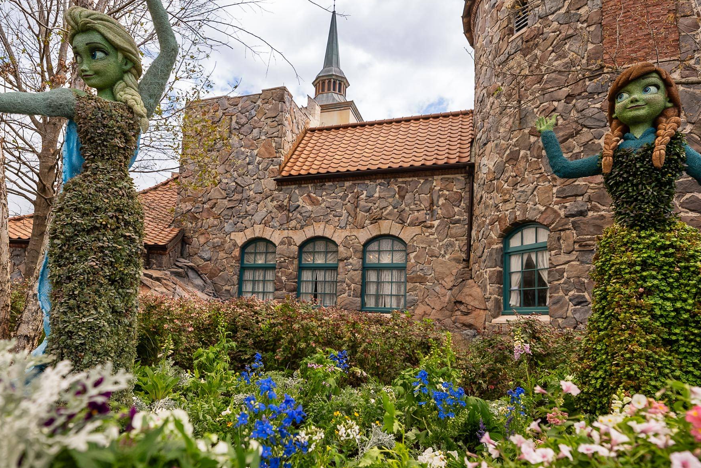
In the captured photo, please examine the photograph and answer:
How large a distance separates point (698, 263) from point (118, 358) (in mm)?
3844

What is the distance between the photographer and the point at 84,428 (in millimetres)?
1149

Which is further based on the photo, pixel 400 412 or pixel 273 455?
pixel 400 412

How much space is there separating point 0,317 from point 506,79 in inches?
350

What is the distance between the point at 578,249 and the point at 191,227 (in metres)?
9.43

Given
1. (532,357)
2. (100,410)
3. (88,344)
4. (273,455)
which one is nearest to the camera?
(100,410)

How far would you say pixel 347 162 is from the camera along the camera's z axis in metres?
11.2

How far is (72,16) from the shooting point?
11.3 feet

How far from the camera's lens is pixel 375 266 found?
10.4 metres

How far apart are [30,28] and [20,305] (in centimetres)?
451

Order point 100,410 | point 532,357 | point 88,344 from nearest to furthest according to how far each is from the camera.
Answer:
1. point 100,410
2. point 88,344
3. point 532,357

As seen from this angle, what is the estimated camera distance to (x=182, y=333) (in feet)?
19.4

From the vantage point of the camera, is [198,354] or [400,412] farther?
[198,354]

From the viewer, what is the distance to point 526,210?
25.7 ft

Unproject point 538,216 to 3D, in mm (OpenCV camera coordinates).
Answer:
(3215, -294, 7615)

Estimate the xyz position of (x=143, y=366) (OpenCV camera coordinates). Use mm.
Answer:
(-2431, 1565, 5189)

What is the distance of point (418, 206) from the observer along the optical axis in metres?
10.1

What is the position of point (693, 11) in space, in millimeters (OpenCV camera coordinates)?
(5263, -3394, 6939)

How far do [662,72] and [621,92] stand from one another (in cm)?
31

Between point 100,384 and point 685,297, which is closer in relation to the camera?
point 100,384

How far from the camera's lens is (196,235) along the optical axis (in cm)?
1202

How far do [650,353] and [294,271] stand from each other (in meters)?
8.90

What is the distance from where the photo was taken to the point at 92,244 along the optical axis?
291 centimetres
